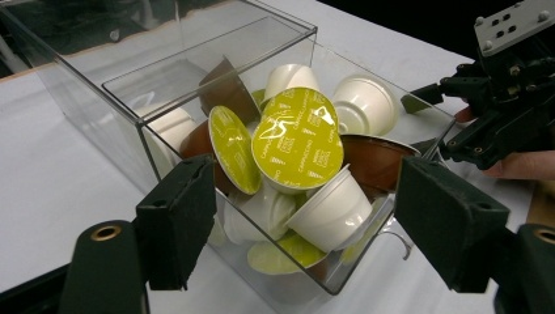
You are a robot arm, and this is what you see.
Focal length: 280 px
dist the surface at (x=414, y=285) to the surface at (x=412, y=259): 0.022 m
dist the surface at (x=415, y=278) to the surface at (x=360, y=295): 0.050 m
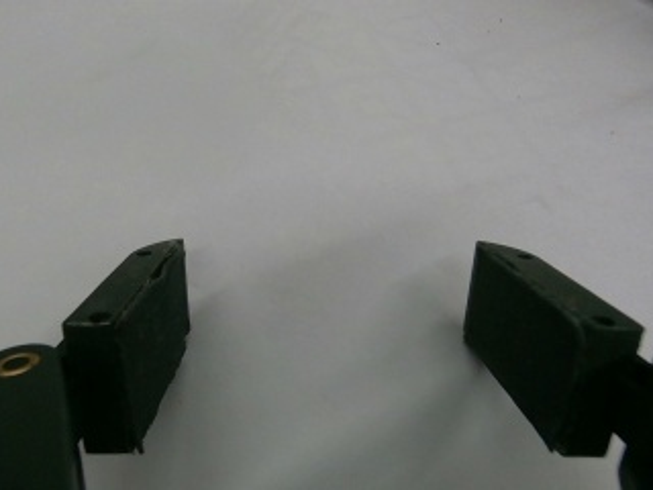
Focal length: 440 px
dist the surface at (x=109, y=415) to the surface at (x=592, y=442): 0.081 m
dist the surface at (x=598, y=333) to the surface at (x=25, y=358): 0.089 m
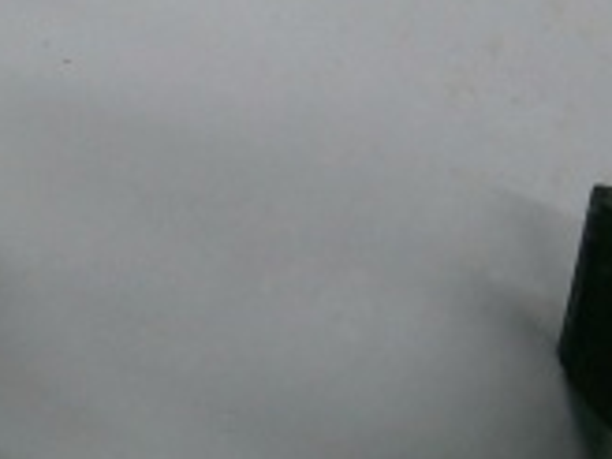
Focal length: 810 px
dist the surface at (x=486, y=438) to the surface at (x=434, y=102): 0.057 m
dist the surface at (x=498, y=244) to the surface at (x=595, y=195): 0.039 m
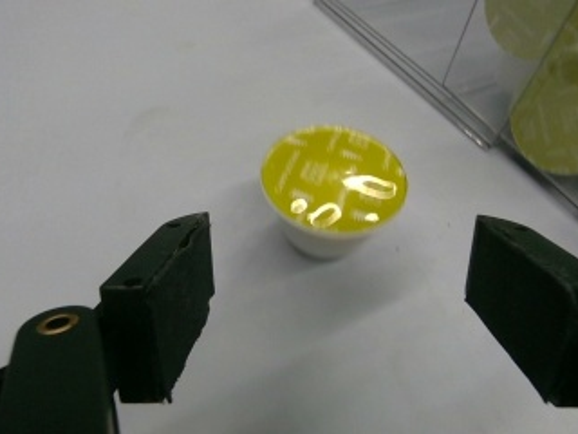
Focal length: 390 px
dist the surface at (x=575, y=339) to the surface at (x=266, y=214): 0.197 m
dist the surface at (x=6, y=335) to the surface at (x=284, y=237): 0.151 m
